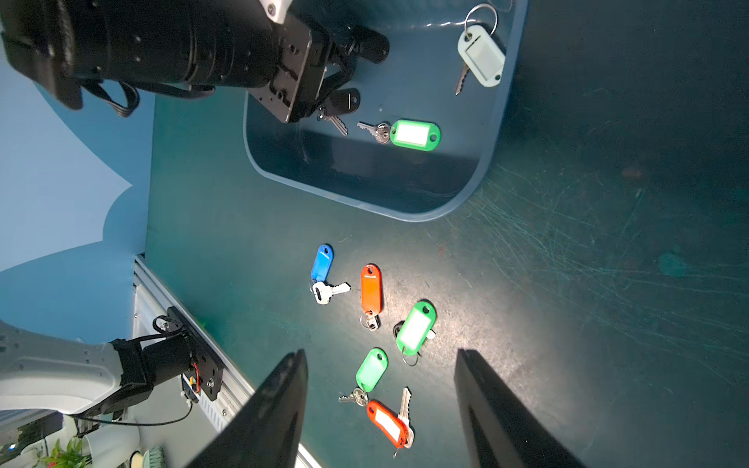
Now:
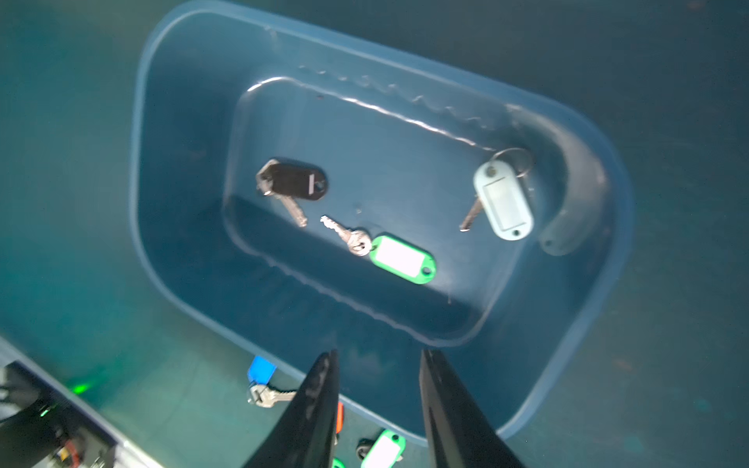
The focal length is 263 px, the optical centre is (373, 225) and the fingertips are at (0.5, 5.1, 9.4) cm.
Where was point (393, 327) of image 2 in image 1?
[415, 192]
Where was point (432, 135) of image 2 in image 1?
[425, 33]
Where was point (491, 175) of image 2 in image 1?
[469, 39]
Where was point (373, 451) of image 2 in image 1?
[406, 327]
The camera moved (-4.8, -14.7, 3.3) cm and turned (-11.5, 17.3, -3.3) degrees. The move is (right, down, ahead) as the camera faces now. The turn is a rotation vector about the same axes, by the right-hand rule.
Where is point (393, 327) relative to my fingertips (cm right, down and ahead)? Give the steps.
Same point in image 1: (415, 192)
Lens distortion: small
With the camera's turn undone = (415, 192) rotated by (11.5, -17.3, 3.3) degrees = (338, 136)
Disparity in y = 136 - 327 = -191 px
Pixels from centre = 136 - 225 = -89 px
Depth = (focal length * move down - pixels from centre * move ahead) / disparity = (263 * (-14.7) - (-89) * 3.3) / (-191) = (-3866.1 - (-293.7)) / (-191) = -3572.4 / (-191) = 18.7 cm
Right of the camera ~ 1.5 cm
Down from the camera ~ 6.8 cm
From the fingertips = (right, down, depth) - fingertips = (1.5, 6.8, 18.7) - (0.5, 5.1, 9.4) = (1.0, 1.7, 9.3) cm
Is that point where the fingertips would close? no
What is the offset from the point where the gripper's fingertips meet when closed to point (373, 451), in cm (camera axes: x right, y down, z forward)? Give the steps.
Same point in image 1: (406, 327)
Lens distortion: small
With the camera's turn undone = (406, 327) rotated by (11.5, -17.3, 3.3) degrees = (322, 270)
Disparity in y = 270 - 451 = -181 px
Pixels from centre = 270 - 225 = 45 px
Depth = (focal length * move down - pixels from centre * move ahead) / disparity = (263 * (-14.7) - 45 * 3.3) / (-181) = (-3866.1 - 148.5) / (-181) = -4014.6 / (-181) = 22.2 cm
Right of the camera ~ 0.0 cm
Down from the camera ~ 17.8 cm
From the fingertips = (right, down, depth) - fingertips = (0.0, 17.8, 22.2) - (0.5, 5.1, 9.4) = (-0.5, 12.7, 12.8) cm
Is that point where the fingertips would close? no
